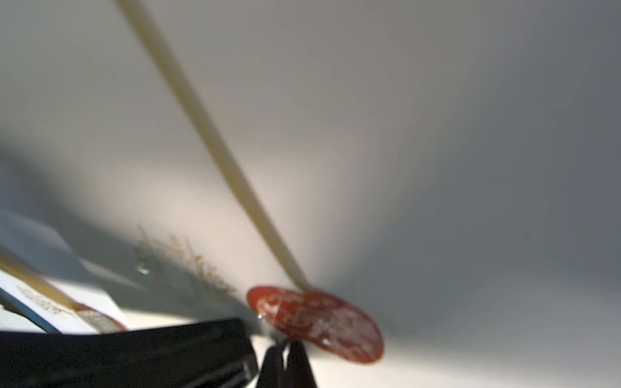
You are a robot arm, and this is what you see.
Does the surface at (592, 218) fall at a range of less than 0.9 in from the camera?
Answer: no
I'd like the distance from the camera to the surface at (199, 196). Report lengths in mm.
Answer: 60 mm
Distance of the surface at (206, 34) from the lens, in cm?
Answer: 3.7 cm
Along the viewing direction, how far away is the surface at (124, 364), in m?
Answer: 0.067 m
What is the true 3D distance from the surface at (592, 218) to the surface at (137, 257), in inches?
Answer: 3.3 in
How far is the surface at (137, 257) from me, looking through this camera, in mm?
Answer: 86 mm
